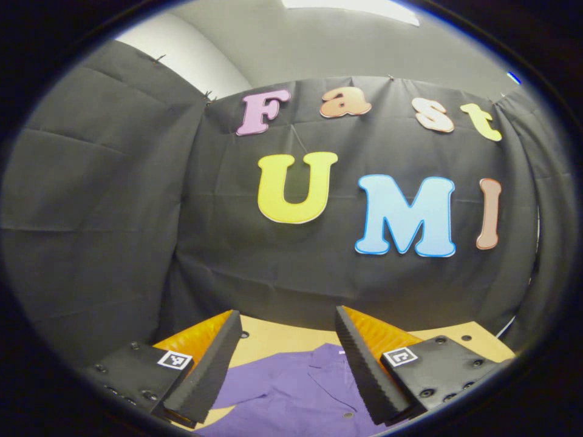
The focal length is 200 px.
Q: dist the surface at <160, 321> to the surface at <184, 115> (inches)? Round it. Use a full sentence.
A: As the crow flies, the surface at <160, 321> to the surface at <184, 115> is 64 inches.
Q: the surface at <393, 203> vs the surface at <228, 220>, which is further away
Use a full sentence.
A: Of the two, the surface at <393, 203> and the surface at <228, 220>, the farther is the surface at <228, 220>.
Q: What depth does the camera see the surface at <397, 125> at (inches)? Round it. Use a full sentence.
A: Relative to the camera, the surface at <397, 125> sits at a depth of 27 inches.
